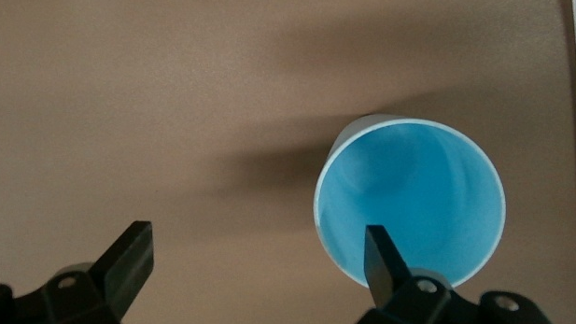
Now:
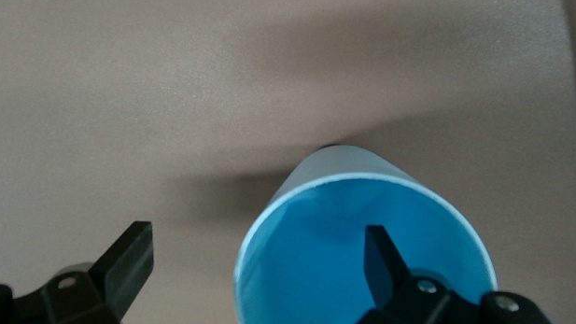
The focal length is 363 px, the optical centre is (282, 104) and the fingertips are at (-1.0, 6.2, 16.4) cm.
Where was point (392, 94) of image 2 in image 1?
[418, 73]
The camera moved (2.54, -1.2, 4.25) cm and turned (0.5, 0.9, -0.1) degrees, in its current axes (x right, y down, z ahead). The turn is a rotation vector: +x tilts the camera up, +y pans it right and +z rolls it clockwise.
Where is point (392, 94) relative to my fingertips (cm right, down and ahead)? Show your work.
In image 1: (418, 73)
Lens distortion: small, but the point shifts too little to triangulate reliably
Depth ≈ 17.8 cm
Right of the camera = (x − centre x) × depth / focal length = (392 − 282) × 17.8 / 363 = 5.4 cm
Down from the camera = (y − centre y) × depth / focal length = (94 − 104) × 17.8 / 363 = -0.5 cm
From the fingertips = (right, down, depth) − fingertips = (5.4, -0.5, 17.8) − (-1.0, 6.2, 16.4) = (6.4, -6.7, 1.4) cm
Between the fingers? no
